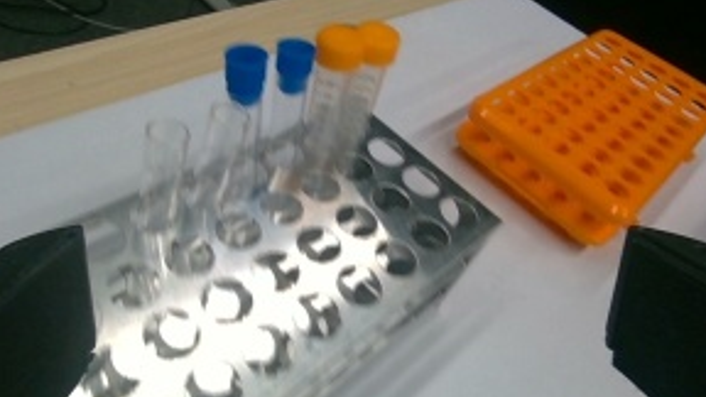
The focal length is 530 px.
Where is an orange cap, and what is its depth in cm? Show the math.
Position in the image: (339, 42)
Endpoints: (317, 47), (364, 47)
Apparent span = 364 - 317 = 47 px
True span ~ 1.9 cm
Depth = focal length * true span / apparent span = 530 * 1.9 / 47 = 21.4 cm
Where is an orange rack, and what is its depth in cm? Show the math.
Position in the image: (589, 128)
Endpoints: (526, 71), (662, 179)
Apparent span = sqrt((662 - 526)**2 + (179 - 71)**2) = 174 px
True span ~ 12.1 cm
Depth = focal length * true span / apparent span = 530 * 12.1 / 174 = 36.9 cm
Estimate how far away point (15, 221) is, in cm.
27.7
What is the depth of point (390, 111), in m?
0.414
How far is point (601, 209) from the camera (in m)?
0.324
